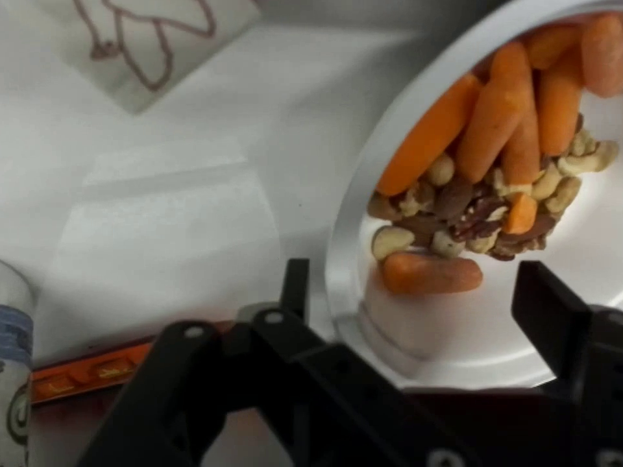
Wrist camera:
(1) Give the pixel coordinates of any carrots.
Solution: [492, 127]
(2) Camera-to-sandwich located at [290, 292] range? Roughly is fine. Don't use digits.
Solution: no sandwich in this image
